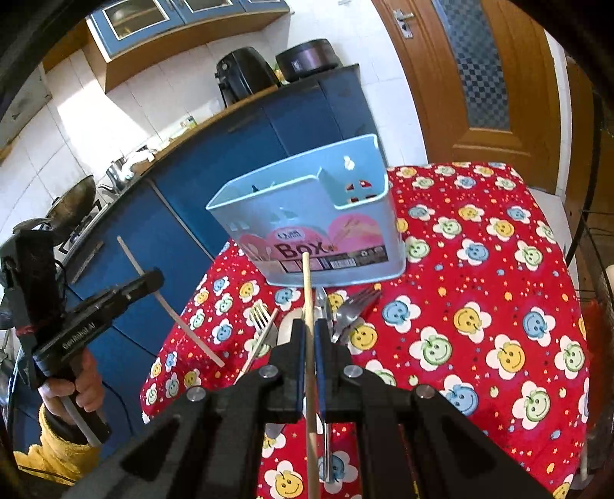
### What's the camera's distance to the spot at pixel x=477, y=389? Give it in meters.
0.134 m

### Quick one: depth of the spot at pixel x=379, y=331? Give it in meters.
0.218 m

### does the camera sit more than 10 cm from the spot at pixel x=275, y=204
Yes

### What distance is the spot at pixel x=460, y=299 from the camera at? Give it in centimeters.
19.5 cm

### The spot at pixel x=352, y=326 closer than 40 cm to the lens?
Yes

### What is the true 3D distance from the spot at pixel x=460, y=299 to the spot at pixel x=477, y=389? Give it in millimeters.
92 mm

